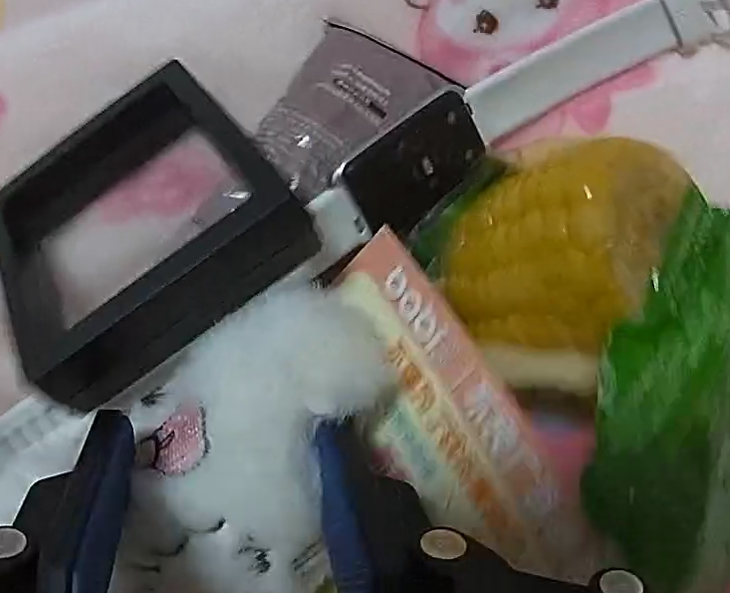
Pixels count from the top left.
- What's the camera depth reading for the point at column 585, row 496 (millimeters)?
= 98
- Can you tell how far the point at column 669, row 582 is from the camera (millimeters)?
= 87
- Quick one: depth of the point at column 319, row 398 (millimeters)?
= 105
- Find the depth of the point at column 111, row 467. Report lengths in millimeters.
= 91
- Tell me how far into the scene the point at column 523, row 521 sits, measured from the camera. Report lengths in millimeters.
= 99
- What's the 3D distance the point at column 444, row 501 to the point at column 585, row 496 (millimeters)?
= 25
